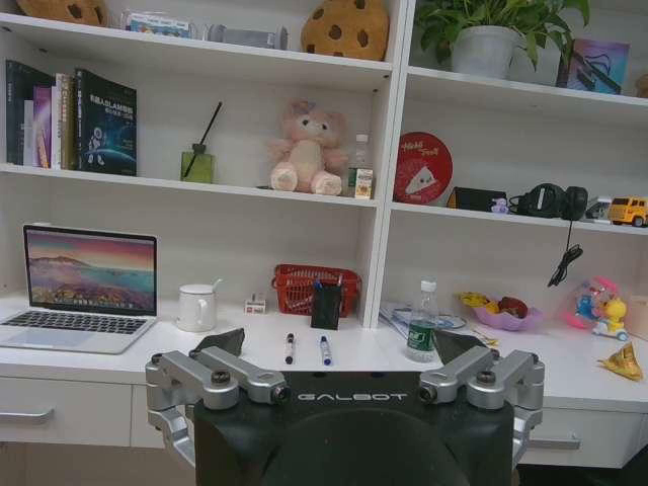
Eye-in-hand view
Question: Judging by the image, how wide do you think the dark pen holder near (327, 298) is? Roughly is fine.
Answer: Approx. 0.07 m

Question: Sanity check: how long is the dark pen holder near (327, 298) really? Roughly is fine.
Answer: Approx. 0.12 m

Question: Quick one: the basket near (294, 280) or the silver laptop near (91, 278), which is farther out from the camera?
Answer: The basket

